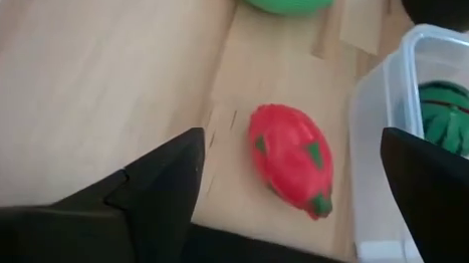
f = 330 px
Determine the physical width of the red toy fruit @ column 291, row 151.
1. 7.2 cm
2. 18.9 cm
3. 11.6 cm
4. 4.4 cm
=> 4.
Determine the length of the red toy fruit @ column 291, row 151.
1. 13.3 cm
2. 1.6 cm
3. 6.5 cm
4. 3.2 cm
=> 3.
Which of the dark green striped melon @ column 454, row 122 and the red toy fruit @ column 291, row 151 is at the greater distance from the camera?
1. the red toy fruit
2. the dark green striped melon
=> 2.
